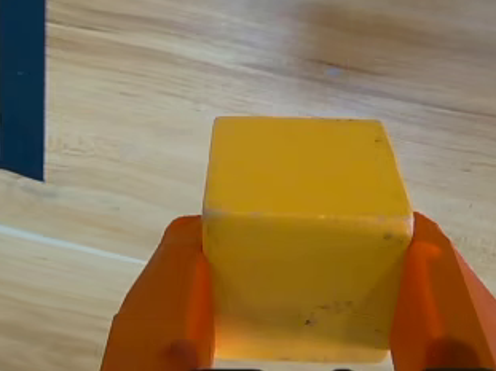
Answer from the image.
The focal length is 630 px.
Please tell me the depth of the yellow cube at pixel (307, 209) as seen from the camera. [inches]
5in
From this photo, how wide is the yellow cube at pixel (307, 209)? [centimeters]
4cm
